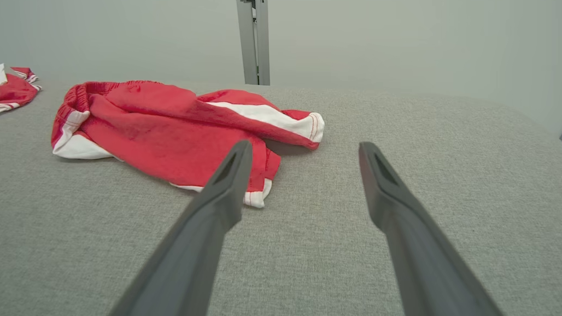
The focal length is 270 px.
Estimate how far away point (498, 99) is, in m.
0.77
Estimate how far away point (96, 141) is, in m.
0.29
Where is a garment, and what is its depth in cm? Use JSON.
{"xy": [144, 123], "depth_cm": 26.8}
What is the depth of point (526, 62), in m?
0.71
